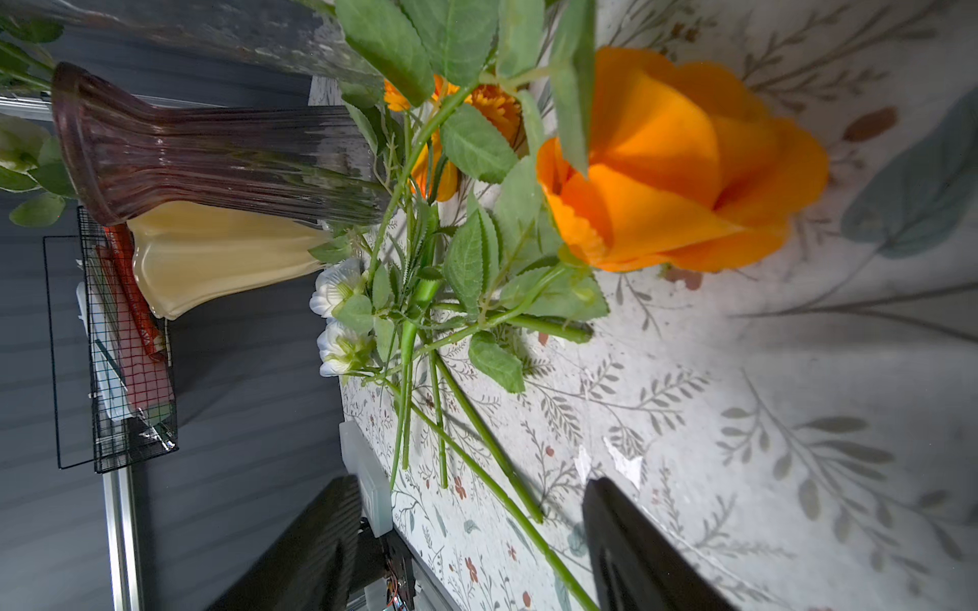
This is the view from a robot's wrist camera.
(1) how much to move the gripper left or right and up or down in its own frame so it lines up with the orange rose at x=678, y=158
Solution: right: 1.7 inches and up: 3.1 inches
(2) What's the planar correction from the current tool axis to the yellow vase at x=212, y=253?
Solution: left: 11.7 inches and down: 1.7 inches
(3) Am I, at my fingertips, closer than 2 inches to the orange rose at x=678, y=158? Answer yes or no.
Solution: no
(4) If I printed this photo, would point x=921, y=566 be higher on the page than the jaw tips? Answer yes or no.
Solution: no
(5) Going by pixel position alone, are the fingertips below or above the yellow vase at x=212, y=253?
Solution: below
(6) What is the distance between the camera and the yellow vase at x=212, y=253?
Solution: ~15.2 inches
